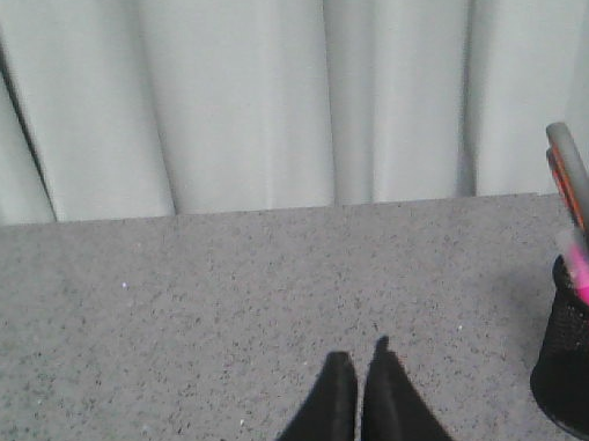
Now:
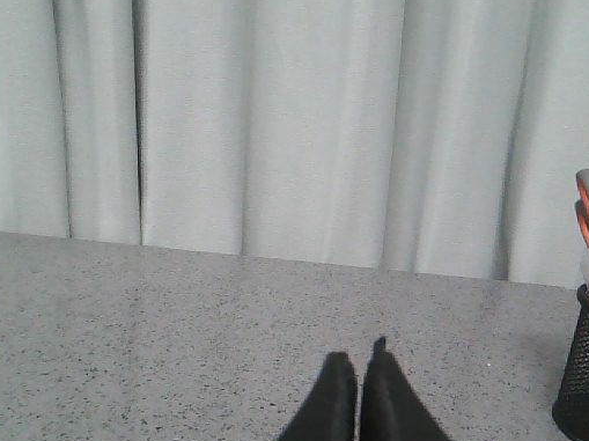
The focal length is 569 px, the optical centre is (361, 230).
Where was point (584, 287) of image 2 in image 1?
[561, 261]
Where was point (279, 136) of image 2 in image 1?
[188, 70]
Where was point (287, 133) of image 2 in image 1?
[197, 66]
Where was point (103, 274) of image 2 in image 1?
[14, 277]
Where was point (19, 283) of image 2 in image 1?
out of view
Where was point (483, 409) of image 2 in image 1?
[457, 395]
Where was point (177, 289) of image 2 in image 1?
[103, 284]
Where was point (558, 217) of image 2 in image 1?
[526, 119]
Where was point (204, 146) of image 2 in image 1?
[97, 100]
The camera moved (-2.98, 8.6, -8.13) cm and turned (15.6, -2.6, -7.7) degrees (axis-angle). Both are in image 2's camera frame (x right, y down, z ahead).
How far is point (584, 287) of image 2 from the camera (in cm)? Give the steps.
In image 1: (561, 261)
Lens distortion: small
Corrected for the turn = (561, 261) rotated by (-15.6, 2.6, 7.7) degrees = (587, 456)
Parallax in y = 456 - 287 = 169 px
Pixels from centre = 456 - 230 = 226 px
Depth = (focal length * move down - pixels from centre * move ahead) / parallax = (569 * 8.6 - 226 * (-8.13)) / 169 = (4893.4 - (-1837.38)) / 169 = 6730.78 / 169 = 39.8 cm
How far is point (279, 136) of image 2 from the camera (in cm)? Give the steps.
In image 1: (188, 70)
Lens distortion: small
Corrected for the turn = (188, 70) rotated by (-15.6, 2.6, 7.7) degrees = (234, 211)
Parallax in y = 211 - 136 = 75 px
Pixels from centre = 211 - 230 = -19 px
Depth = (focal length * move down - pixels from centre * move ahead) / parallax = (569 * 8.6 - (-19) * (-8.13)) / 75 = (4893.4 - 154.47) / 75 = 4738.93 / 75 = 63.2 cm
